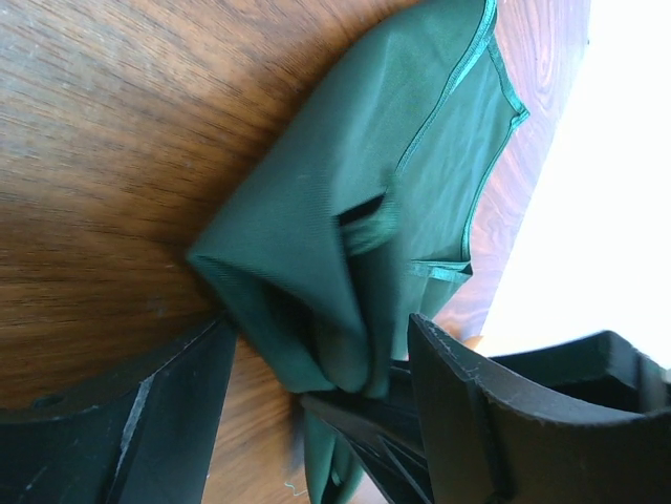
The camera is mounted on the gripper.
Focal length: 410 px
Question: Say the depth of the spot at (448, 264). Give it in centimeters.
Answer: 34.9 centimeters

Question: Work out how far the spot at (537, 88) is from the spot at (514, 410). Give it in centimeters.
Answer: 46.6 centimeters

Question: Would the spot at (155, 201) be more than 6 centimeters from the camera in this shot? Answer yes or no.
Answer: Yes

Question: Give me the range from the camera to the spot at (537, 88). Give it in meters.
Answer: 0.441 meters

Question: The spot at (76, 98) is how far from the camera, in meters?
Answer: 0.088 meters

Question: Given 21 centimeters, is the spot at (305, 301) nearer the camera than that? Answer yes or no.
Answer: Yes

